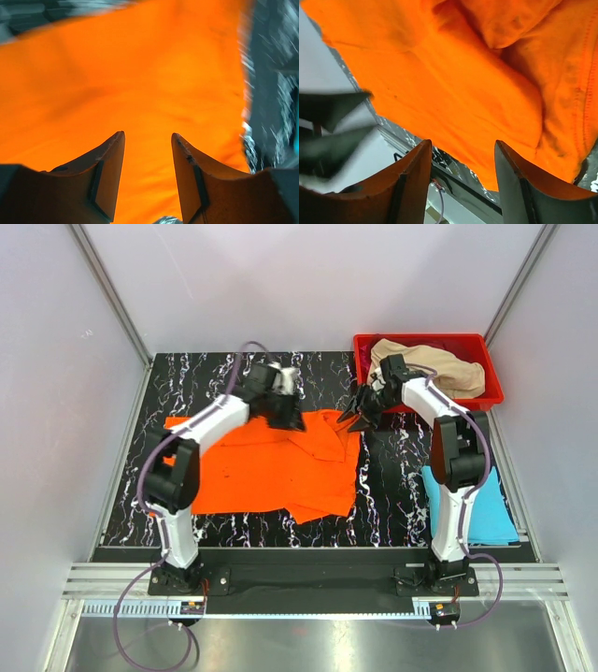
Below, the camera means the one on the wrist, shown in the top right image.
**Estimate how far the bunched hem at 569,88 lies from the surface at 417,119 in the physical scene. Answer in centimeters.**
34.2 centimeters

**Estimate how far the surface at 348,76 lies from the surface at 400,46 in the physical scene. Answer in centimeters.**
46.6 centimeters

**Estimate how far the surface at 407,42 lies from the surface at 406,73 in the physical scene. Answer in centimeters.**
7.9 centimeters

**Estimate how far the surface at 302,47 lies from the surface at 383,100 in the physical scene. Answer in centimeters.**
29.5 centimeters

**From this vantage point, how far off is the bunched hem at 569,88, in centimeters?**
16.1 centimeters

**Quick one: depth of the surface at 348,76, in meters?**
0.721 meters

